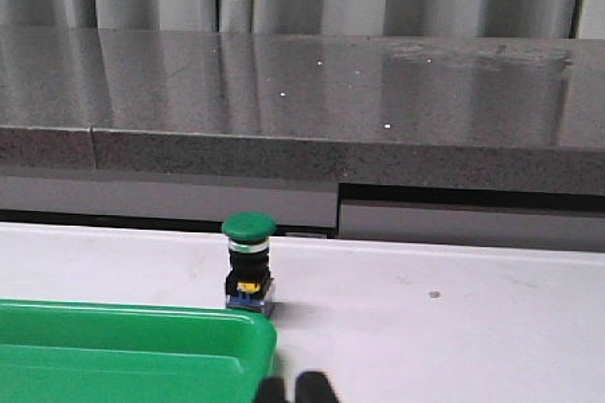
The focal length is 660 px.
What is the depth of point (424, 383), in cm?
41.7
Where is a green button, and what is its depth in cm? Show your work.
Pixel: (252, 226)
Opposite edges: (222, 227), (274, 227)
Span in the image = 274 − 222 = 52 px
True span ≈ 3.6 cm
Depth = focal length × true span / span in the image = 660 × 3.6 / 52 = 45.7 cm
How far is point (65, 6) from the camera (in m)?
1.158
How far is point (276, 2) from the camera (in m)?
1.120
